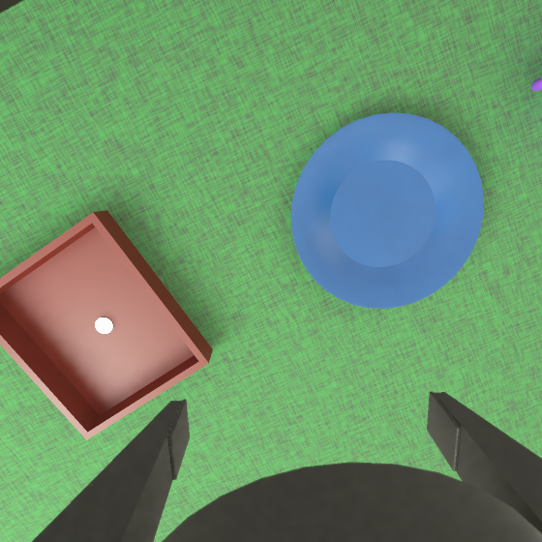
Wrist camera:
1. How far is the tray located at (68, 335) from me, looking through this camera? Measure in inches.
16.1 in
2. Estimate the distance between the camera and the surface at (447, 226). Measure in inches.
15.2 in
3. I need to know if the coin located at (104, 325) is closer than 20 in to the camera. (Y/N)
Y
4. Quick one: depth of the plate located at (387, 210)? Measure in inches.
15.2 in
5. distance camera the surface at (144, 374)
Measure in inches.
16.6 in
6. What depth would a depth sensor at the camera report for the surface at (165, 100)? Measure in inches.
14.2 in
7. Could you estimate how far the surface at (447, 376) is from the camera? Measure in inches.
17.1 in
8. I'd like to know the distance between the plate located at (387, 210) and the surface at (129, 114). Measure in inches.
11.0 in
